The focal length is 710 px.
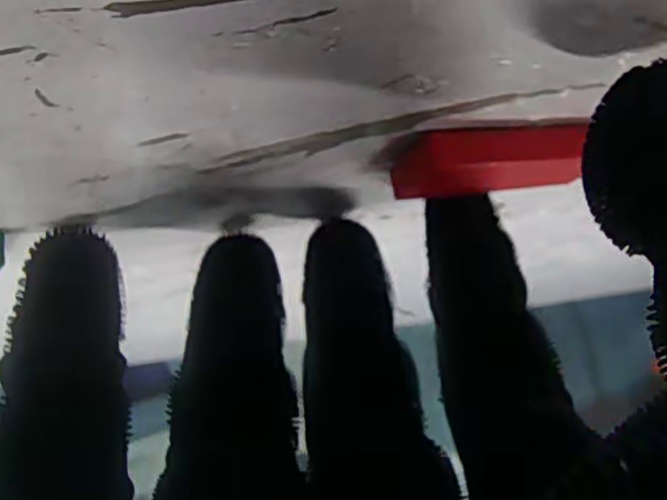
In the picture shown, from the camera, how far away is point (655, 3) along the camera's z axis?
84 millimetres

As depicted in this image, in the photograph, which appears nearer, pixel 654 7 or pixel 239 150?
pixel 654 7

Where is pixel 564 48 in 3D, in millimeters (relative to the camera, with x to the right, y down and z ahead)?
(32, -28, 93)

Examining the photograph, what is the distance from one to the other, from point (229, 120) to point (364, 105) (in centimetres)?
1.9

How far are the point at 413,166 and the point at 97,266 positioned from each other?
0.058 m

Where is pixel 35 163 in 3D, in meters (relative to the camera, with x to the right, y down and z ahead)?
(-0.041, -0.012, 0.105)

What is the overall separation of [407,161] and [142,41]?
55 millimetres

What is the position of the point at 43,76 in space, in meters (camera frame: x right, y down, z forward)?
(-0.031, -0.019, 0.081)

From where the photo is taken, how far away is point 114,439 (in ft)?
0.402

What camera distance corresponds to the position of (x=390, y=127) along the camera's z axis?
112 mm

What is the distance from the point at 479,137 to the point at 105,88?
0.194 feet

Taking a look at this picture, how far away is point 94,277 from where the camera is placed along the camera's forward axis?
131 millimetres

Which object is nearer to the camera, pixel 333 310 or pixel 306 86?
pixel 306 86

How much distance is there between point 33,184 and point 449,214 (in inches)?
2.68

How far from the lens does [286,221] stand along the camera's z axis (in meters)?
0.151

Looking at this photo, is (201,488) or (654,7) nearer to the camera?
(654,7)

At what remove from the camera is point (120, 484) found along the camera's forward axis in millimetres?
119

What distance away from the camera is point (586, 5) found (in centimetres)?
8.2

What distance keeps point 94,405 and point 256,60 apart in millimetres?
67

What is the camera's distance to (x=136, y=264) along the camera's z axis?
0.559 ft

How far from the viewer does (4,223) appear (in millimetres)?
128

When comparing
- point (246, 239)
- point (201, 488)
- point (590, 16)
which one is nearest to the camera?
point (590, 16)

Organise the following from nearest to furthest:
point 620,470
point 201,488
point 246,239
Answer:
1. point 620,470
2. point 201,488
3. point 246,239
